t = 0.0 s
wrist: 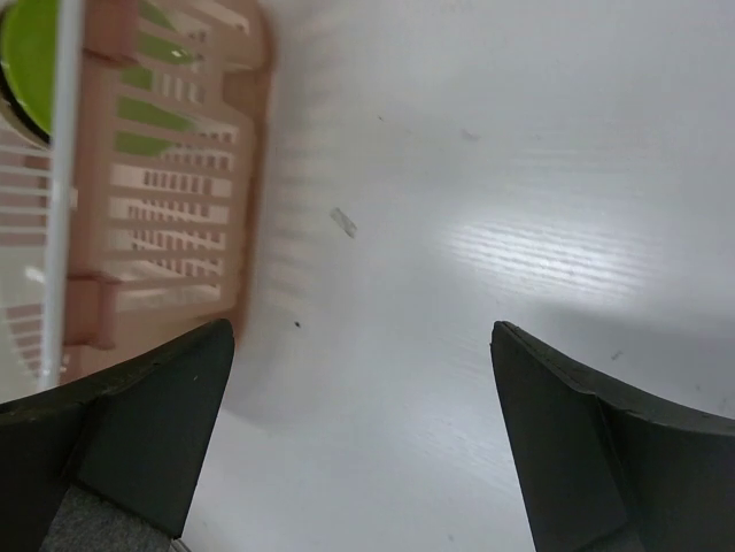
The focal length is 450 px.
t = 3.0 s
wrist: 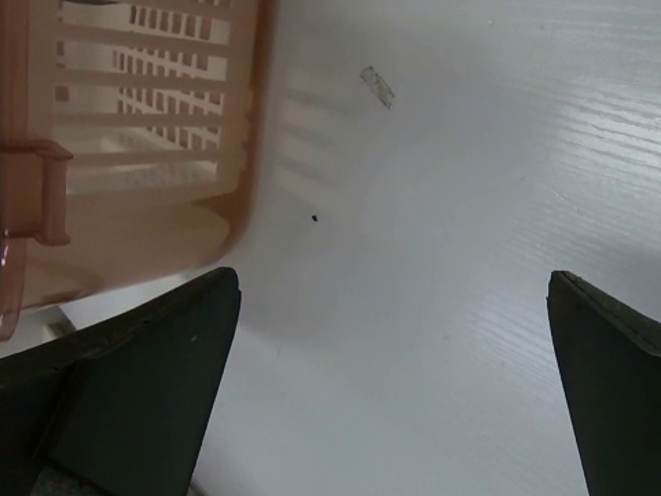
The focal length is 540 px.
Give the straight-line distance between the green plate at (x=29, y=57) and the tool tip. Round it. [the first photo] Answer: Approximately 39 cm.
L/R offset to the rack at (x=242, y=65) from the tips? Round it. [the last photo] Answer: Left 10 cm.
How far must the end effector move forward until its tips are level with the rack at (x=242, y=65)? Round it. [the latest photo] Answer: Approximately 21 cm.
